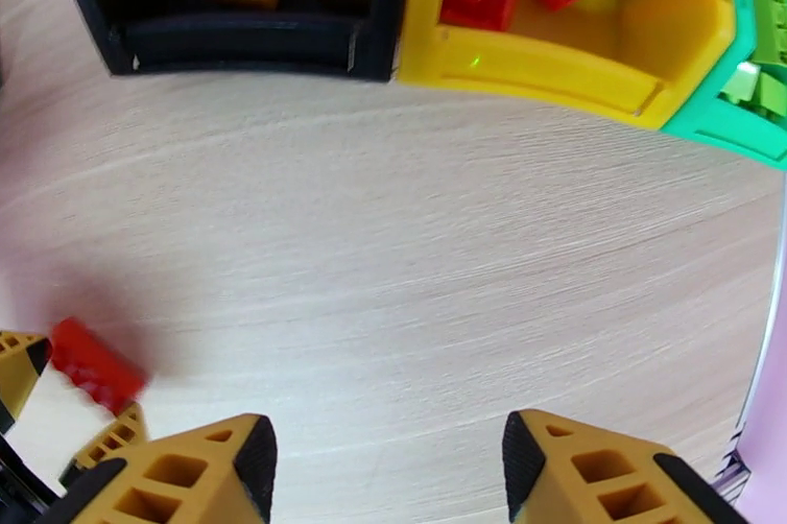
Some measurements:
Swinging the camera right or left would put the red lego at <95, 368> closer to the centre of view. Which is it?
left
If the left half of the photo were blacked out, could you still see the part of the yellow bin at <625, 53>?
yes
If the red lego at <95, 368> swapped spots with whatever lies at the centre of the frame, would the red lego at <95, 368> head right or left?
right
